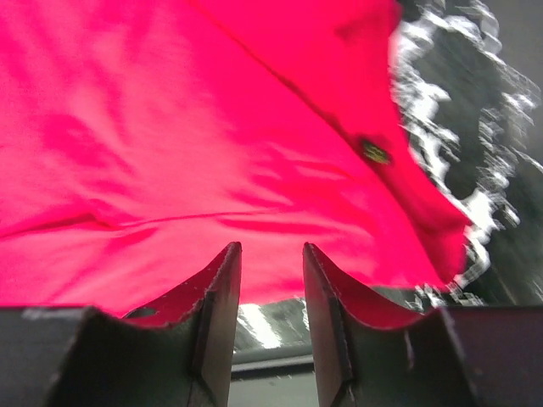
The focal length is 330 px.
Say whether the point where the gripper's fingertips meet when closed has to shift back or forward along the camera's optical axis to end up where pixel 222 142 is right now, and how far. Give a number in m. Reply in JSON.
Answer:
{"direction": "forward", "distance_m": 0.069}

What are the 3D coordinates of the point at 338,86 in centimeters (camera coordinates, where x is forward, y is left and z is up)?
(19.0, -3.7, 6.9)

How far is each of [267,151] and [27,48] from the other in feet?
0.57

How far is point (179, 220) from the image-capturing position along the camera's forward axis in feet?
0.86

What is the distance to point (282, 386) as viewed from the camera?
345 millimetres

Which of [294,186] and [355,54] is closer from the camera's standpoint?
[355,54]

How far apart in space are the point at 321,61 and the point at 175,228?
0.546 ft

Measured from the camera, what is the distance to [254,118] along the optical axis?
0.21 metres

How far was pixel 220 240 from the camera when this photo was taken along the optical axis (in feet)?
0.87

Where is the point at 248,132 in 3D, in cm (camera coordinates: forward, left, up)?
(21.3, 1.7, 4.8)

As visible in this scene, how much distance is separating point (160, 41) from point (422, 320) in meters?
0.21

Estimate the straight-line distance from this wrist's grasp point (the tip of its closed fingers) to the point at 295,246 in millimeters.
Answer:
99

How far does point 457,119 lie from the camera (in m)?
0.19

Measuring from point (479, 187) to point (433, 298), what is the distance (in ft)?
0.31

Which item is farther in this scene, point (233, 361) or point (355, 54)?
point (233, 361)

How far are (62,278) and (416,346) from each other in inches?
14.71

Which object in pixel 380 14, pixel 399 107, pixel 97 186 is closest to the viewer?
pixel 380 14

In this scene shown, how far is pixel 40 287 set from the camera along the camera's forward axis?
1.132ft

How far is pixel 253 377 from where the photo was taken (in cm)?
35.4

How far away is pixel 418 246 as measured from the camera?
0.716 feet

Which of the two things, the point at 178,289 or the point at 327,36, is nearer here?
the point at 178,289

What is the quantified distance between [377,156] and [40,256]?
1.064 ft

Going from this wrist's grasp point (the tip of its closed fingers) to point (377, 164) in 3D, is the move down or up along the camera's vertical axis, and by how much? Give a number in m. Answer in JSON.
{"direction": "up", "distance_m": 0.045}

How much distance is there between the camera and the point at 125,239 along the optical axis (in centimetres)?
28.2

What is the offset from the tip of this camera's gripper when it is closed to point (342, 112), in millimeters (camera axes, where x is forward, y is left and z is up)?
(47, -42, 75)

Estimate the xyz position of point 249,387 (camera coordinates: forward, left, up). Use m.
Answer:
(0.359, 0.028, -0.196)

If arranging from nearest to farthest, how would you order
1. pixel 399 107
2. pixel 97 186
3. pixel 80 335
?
1. pixel 80 335
2. pixel 399 107
3. pixel 97 186
